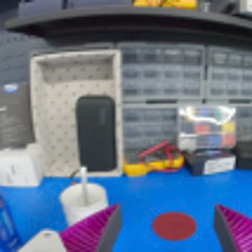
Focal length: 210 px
Prompt: Find which of the white jug-like container @ (x=17, y=166) and the point at (x=102, y=29) lies farther from the camera.
Response: The point at (x=102, y=29)

Prompt: Find which of the point at (x=114, y=175) and the point at (x=3, y=76) lies farther from the camera.
Response: The point at (x=3, y=76)

Prompt: Find which of the point at (x=151, y=36) and the point at (x=161, y=74) lies farther from the camera.
Response: The point at (x=151, y=36)

Prompt: Find which of the white cabinet @ (x=76, y=109) and the point at (x=243, y=85) lies farther from the camera.
Response: The point at (x=243, y=85)

Prompt: From where this photo was taken, how far away is the point at (x=220, y=45)?
Response: 73.0 cm

Prompt: What is the Euclidean distance between the white cabinet @ (x=76, y=109) and the white jug-like container @ (x=17, y=166)?
Response: 23.8 cm

Prompt: Judging from the image, how far is the point at (x=151, y=36) from the point at (x=114, y=175)?
Response: 52.0 cm

Prompt: What is the direct line distance between the point at (x=161, y=74) and the point at (x=243, y=85)?
Response: 30.2 cm

